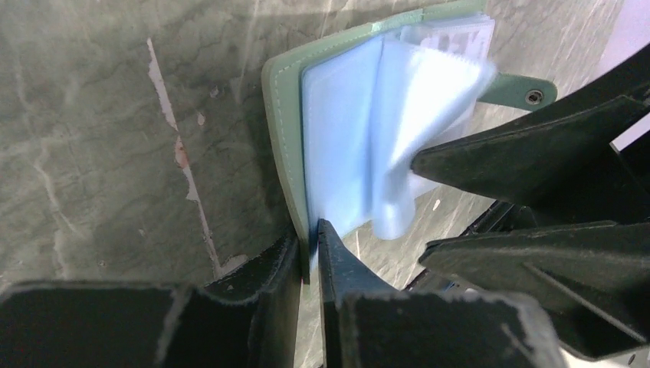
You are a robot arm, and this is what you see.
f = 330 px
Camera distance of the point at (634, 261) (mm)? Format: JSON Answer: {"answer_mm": 103}
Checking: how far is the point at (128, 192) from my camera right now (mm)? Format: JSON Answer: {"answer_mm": 95}
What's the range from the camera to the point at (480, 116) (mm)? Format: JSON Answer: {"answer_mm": 250}
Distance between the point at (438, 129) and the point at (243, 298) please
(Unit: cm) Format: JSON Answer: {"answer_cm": 13.6}
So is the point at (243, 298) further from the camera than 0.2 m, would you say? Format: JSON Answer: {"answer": false}
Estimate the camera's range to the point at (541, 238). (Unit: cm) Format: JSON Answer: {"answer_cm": 11.3}
